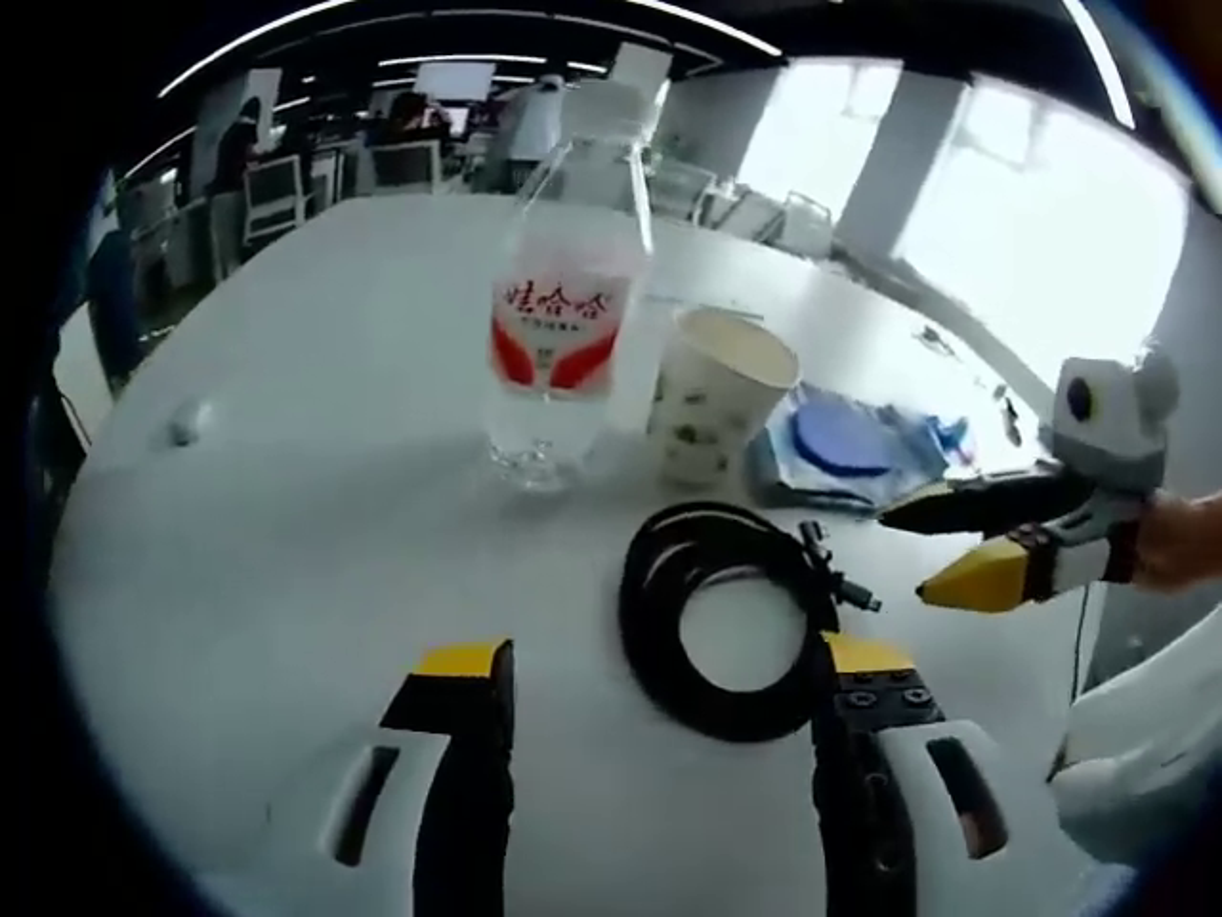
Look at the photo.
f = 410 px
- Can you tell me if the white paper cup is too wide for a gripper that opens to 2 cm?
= Yes
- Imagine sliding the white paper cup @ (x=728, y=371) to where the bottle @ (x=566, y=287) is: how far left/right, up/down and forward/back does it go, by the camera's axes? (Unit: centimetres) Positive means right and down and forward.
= (-6.0, -1.8, -4.4)
